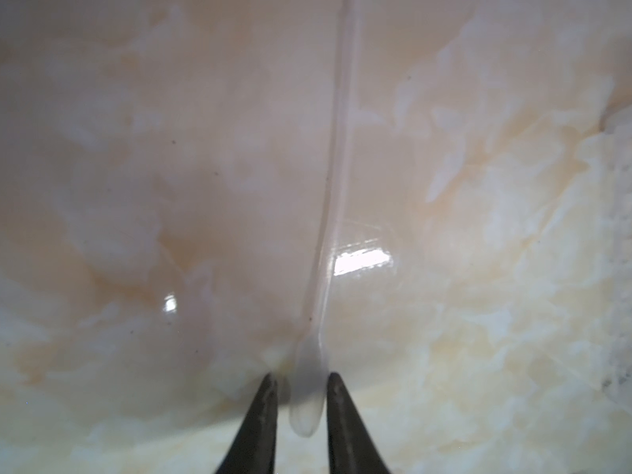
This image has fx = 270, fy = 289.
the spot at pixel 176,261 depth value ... 8 centimetres
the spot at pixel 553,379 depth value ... 13 centimetres
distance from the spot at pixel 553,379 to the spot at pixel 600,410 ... 5 centimetres
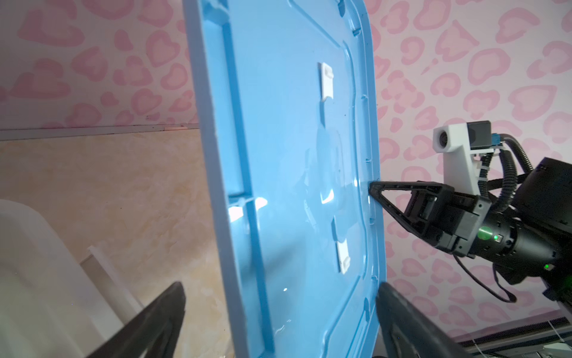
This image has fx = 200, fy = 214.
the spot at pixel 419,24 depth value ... 48 centimetres
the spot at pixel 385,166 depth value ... 59 centimetres
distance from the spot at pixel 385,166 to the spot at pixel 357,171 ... 41 centimetres
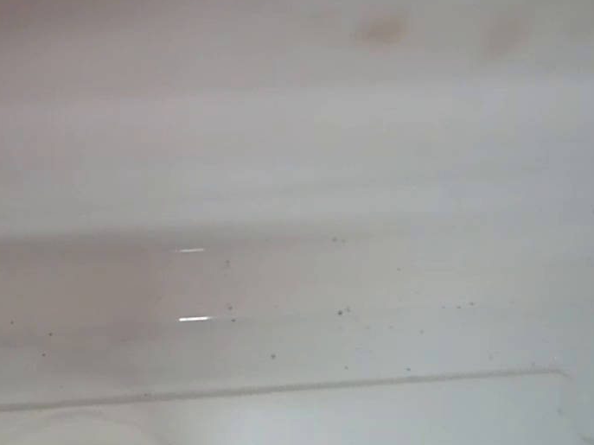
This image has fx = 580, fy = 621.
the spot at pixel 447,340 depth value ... 18 centimetres
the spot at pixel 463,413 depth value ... 18 centimetres
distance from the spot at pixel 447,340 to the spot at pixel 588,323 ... 4 centimetres
